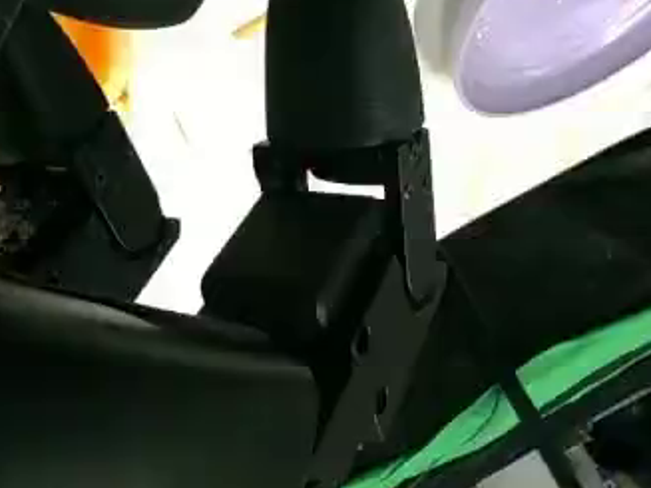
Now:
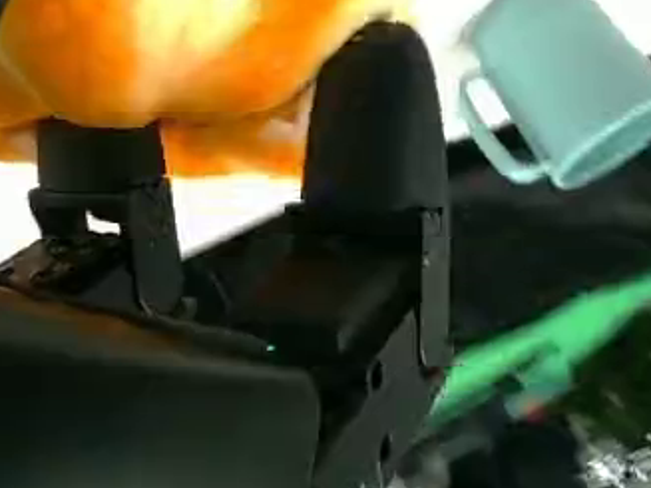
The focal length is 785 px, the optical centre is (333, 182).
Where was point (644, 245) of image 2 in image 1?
out of view
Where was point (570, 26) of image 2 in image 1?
out of view
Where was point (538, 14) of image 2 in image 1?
out of view
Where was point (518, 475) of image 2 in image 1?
out of view
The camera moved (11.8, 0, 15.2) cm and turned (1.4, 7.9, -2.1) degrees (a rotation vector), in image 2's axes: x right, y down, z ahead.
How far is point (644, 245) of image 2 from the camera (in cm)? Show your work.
Same point in image 1: out of view, so can't triangulate
Estimated depth: about 92.7 cm
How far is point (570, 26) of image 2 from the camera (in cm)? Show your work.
Same point in image 1: out of view, so can't triangulate
Estimated depth: about 39.7 cm
